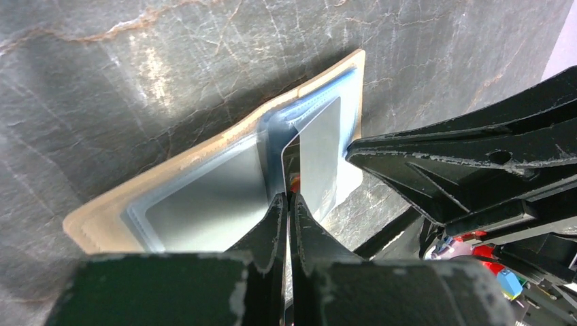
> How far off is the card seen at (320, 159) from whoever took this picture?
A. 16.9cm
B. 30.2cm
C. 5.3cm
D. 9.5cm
A
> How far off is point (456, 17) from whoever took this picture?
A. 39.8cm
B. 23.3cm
B
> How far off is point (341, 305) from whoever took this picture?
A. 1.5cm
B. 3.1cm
B
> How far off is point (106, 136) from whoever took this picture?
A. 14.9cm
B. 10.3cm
B
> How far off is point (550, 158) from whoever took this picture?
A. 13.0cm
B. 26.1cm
A
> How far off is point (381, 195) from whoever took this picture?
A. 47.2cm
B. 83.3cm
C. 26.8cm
C
